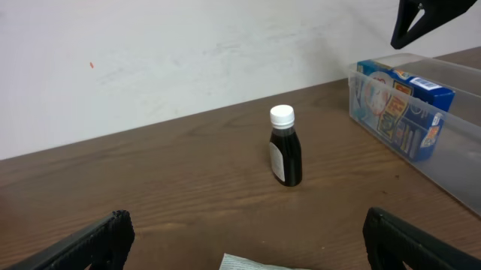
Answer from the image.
How much more forward travel do the fingers need to be level with the blue box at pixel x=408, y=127?
9.0 inches
How big is the gap between the gripper tips and the bottle?
8.9 inches
Which direction, left or right, aligns the end effector with the blue box?
Right
